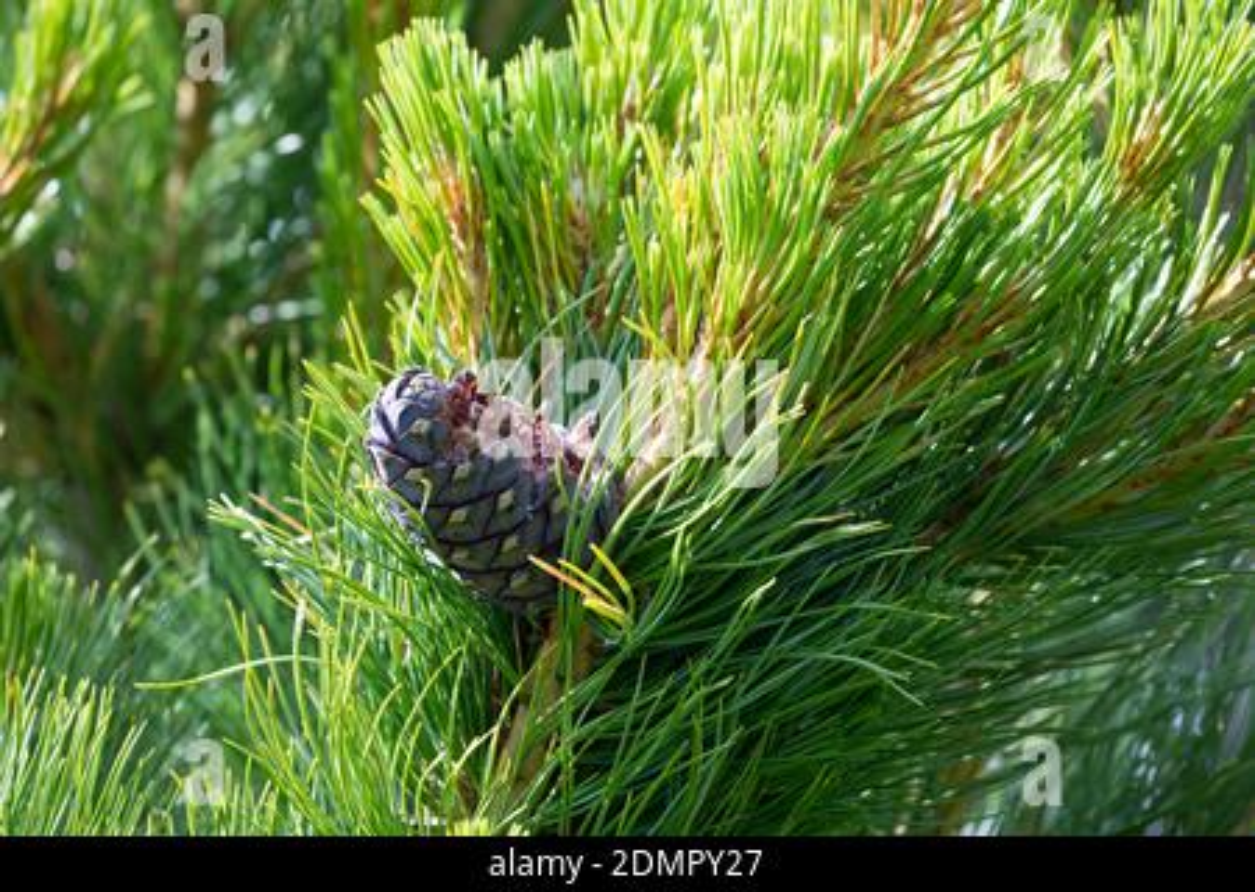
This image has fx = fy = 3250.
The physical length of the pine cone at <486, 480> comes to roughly 6.8 cm.
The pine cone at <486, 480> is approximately 4.4 cm in width.
